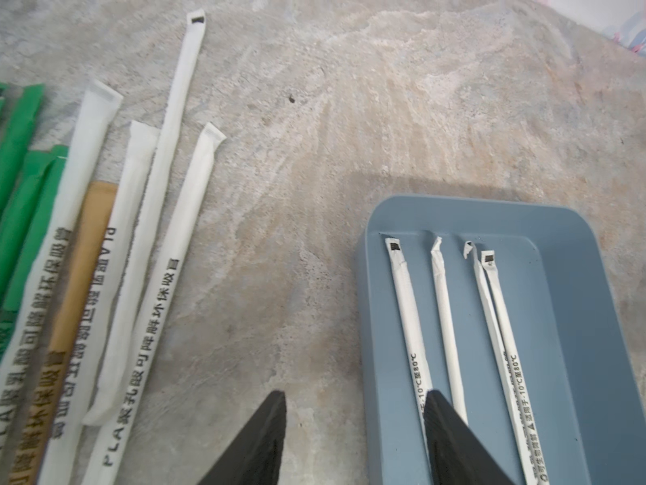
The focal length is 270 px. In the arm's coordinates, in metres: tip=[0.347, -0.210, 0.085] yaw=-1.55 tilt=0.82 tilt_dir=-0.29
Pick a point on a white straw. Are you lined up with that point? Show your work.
White straw: pixel (113, 364)
Going straight down, the gripper lands at: (321, 374)
Offset right in the image ≈ -0.102 m
Offset up in the image ≈ 0.008 m
Image right, in the arm's axes = (cos(yaw), sin(yaw)) = (cos(-1.55), sin(-1.55)) = (0.021, -1.000)
Image up, in the arm's axes = (-sin(yaw), cos(yaw)) = (1.000, 0.021)
Move = offset right * image right + offset up * image up = -0.102 * (0.021, -1.000) + 0.008 * (1.000, 0.021) = (0.006, 0.102) m
Goal = tip + move = (0.347, -0.210) + (0.006, 0.102) = (0.353, -0.108) m
Distance to move = sqrt(0.006^2 + 0.102^2) = 0.102 m
Lined up (within 0.02 m)? 0.102 >= 0.02, so no
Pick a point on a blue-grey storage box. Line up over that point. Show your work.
Blue-grey storage box: pixel (590, 418)
Going straight down, the gripper lands at: (321, 374)
Offset right in the image ≈ 0.193 m
Offset up in the image ≈ -0.033 m
Image right, in the arm's axes = (cos(yaw), sin(yaw)) = (cos(-1.55), sin(-1.55)) = (0.021, -1.000)
Image up, in the arm's axes = (-sin(yaw), cos(yaw)) = (1.000, 0.021)
Move = offset right * image right + offset up * image up = 0.193 * (0.021, -1.000) + (-0.033) * (1.000, 0.021) = (-0.029, -0.194) m
Goal = tip + move = (0.347, -0.210) + (-0.029, -0.194) = (0.318, -0.404) m
Distance to move = sqrt((-0.029)^2 + (-0.194)^2) = 0.196 m
Lined up to begin with (within 0.02 m)? 0.196 >= 0.02, so no
